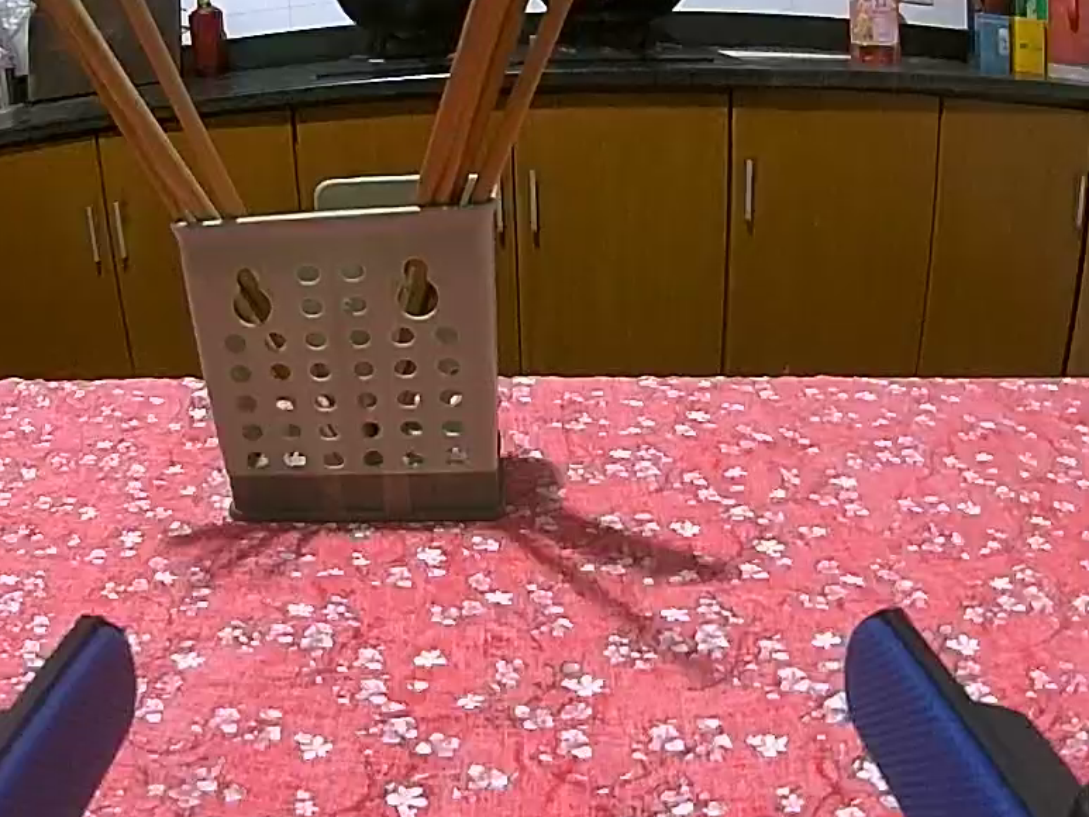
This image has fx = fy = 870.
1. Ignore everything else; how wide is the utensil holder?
Roughly 0.128 metres
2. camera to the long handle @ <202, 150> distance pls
Roughly 0.314 metres
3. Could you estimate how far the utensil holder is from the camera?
Roughly 0.368 metres
